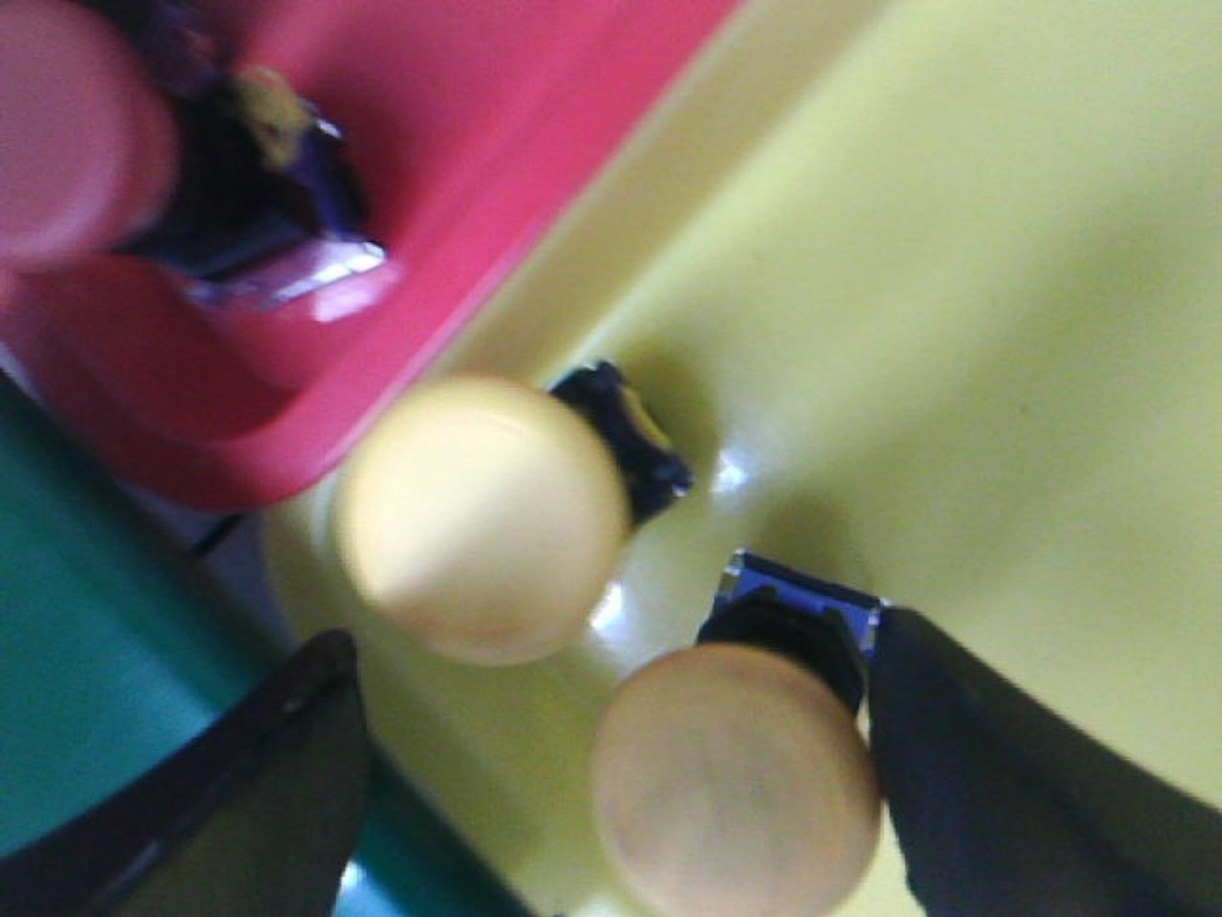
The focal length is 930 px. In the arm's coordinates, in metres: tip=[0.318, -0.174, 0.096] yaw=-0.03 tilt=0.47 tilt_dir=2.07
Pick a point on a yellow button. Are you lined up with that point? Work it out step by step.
Yellow button: at (736, 780)
Where the gripper would land: (623, 693)
Gap right in the picture ≈ 0.014 m
Gap up in the picture ≈ -0.009 m
Picture right, in the arm's axes = (cos(yaw), sin(yaw)) = (cos(-0.03), sin(-0.03)) = (1.000, -0.030)
Picture up, in the arm's axes = (-sin(yaw), cos(yaw)) = (0.030, 1.000)
Move = gap right * picture right + gap up * picture up = 0.014 * (1.000, -0.030) + (-0.009) * (0.030, 1.000) = (0.014, -0.009) m
Target = tip + move = (0.318, -0.174) + (0.014, -0.009) = (0.332, -0.183) m
Distance to move = sqrt(0.014^2 + (-0.009)^2) = 0.017 m
Lined up (within 0.02 m)? 0.017 < 0.02, so yes
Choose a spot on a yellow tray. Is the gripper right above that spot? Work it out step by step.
Yellow tray: at (993, 289)
Where the gripper would land: (623, 693)
Gap right in the picture ≈ 0.055 m
Gap up in the picture ≈ 0.061 m
Picture right, in the arm's axes = (cos(yaw), sin(yaw)) = (cos(-0.03), sin(-0.03)) = (1.000, -0.030)
Picture up, in the arm's axes = (-sin(yaw), cos(yaw)) = (0.030, 1.000)
Move = gap right * picture right + gap up * picture up = 0.055 * (1.000, -0.030) + 0.061 * (0.030, 1.000) = (0.057, 0.059) m
Target = tip + move = (0.318, -0.174) + (0.057, 0.059) = (0.375, -0.115) m
Distance to move = sqrt(0.057^2 + 0.059^2) = 0.082 m
Lined up (within 0.02 m)? 0.082 >= 0.02, so no
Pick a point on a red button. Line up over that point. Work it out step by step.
Red button: at (67, 136)
Where the gripper would land: (623, 693)
Gap right in the picture ≈ -0.075 m
Gap up in the picture ≈ 0.076 m
Picture right, in the arm's axes = (cos(yaw), sin(yaw)) = (cos(-0.03), sin(-0.03)) = (1.000, -0.030)
Picture up, in the arm's axes = (-sin(yaw), cos(yaw)) = (0.030, 1.000)
Move = gap right * picture right + gap up * picture up = -0.075 * (1.000, -0.030) + 0.076 * (0.030, 1.000) = (-0.073, 0.078) m
Target = tip + move = (0.318, -0.174) + (-0.073, 0.078) = (0.245, -0.096) m
Distance to move = sqrt((-0.073)^2 + 0.078^2) = 0.107 m
Lined up already (within 0.02 m)? 0.107 >= 0.02, so no
